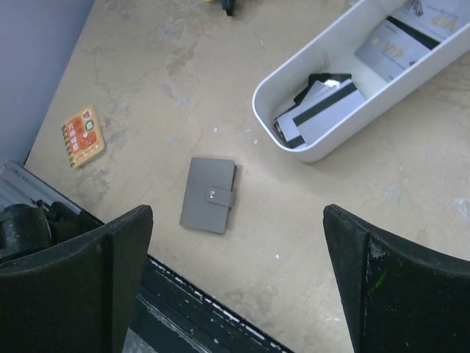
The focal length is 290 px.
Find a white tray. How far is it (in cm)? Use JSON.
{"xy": [328, 53], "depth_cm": 37.3}
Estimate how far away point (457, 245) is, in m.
0.315
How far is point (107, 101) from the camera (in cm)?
55.4
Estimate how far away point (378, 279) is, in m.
0.092
